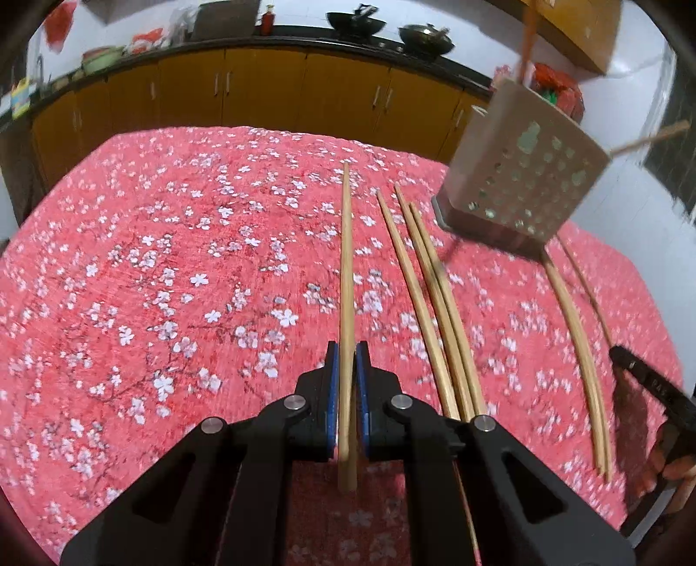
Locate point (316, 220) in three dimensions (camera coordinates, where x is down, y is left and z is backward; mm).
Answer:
(-45, 23, -191)

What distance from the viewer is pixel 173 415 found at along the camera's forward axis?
0.297ft

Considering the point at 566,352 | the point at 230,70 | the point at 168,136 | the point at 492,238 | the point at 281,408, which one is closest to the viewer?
the point at 281,408

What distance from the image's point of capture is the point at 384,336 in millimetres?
142

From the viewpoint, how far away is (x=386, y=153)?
29.9 centimetres

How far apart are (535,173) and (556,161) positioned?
23mm

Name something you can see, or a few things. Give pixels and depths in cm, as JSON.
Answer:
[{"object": "wooden chopstick", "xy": [346, 261], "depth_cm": 16.7}, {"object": "beige perforated utensil holder", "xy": [527, 173], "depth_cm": 16.6}]

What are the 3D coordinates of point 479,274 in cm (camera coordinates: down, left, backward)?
(-0.7, -10.4, -19.4)

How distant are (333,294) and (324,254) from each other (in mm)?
32

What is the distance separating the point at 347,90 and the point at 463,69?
38.84 inches

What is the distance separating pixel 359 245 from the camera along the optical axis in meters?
0.184

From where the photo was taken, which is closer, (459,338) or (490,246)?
(459,338)

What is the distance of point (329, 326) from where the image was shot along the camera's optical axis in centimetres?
13.9

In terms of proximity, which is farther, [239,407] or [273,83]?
[273,83]

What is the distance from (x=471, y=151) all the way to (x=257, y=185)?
17.7 cm

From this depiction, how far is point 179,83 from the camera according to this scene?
82.2cm

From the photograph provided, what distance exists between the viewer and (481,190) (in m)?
0.187

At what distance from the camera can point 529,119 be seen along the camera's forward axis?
0.423 feet
